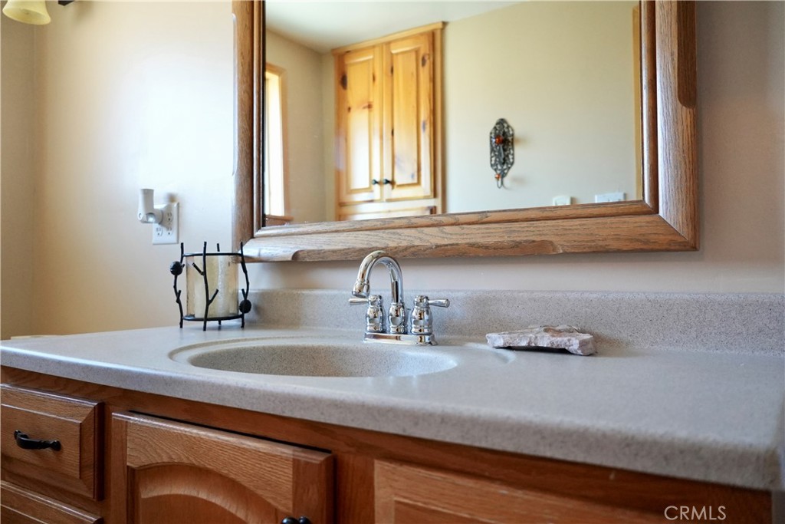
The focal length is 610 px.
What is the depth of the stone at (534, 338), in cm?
97.2
